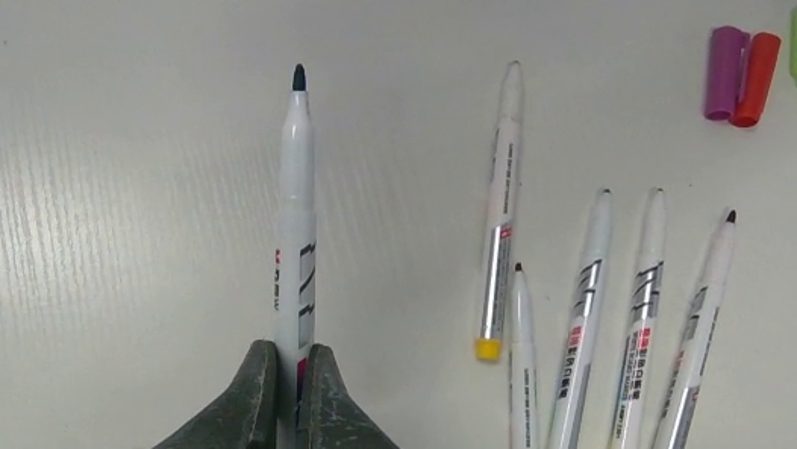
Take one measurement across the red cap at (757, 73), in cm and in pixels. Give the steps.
Real size ≈ 4.3 cm
Edges: (744, 126), (768, 34)
Apparent size = sqrt((768 - 744)^2 + (126 - 34)^2) = 95 px
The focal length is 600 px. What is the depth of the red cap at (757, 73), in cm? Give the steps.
Depth = focal length * real size / apparent size = 600 * 4.3 / 95 = 27.2 cm
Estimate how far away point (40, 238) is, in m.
0.232
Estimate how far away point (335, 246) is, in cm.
24.1
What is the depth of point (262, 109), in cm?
24.7
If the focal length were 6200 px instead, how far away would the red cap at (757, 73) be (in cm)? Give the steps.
Depth = focal length * real size / apparent size = 6200 * 4.3 / 95 = 280.6 cm
